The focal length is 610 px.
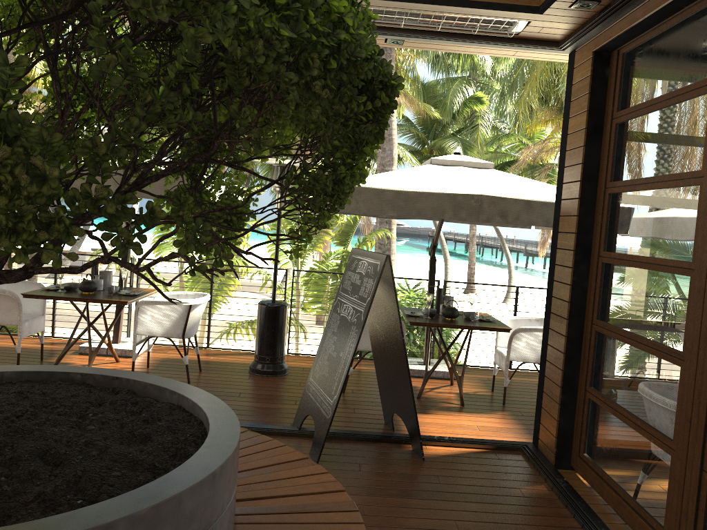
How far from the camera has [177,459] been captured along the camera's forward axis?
1962mm

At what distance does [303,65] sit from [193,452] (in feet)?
4.53

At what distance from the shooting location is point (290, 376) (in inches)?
241

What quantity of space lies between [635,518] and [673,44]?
2.58 meters

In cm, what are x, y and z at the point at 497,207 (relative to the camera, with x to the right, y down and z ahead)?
(111, -35, 472)

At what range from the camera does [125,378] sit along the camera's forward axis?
8.66 ft

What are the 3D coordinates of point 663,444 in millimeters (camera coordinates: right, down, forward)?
(1582, 973, 3120)

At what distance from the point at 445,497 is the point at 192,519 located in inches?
91.2

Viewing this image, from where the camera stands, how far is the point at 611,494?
3.61m

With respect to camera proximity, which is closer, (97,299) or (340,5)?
(340,5)

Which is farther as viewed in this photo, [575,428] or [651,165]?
[575,428]

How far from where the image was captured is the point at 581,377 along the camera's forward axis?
4.15 meters

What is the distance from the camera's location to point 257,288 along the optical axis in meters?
30.3

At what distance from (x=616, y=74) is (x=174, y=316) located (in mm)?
4058

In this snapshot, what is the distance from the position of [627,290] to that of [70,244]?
133 inches

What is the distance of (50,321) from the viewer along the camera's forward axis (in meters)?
17.9

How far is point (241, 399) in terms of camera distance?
17.2 ft

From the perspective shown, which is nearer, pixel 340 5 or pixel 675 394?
pixel 340 5

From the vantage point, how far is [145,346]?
6.69 metres

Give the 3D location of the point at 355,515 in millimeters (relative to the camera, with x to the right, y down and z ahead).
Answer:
(6, 960, 2237)

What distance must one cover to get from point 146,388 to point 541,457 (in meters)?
2.93

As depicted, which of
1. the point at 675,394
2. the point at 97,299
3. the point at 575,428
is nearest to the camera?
the point at 675,394

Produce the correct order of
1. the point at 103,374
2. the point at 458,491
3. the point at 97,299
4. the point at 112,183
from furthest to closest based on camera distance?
the point at 97,299 > the point at 112,183 > the point at 458,491 > the point at 103,374
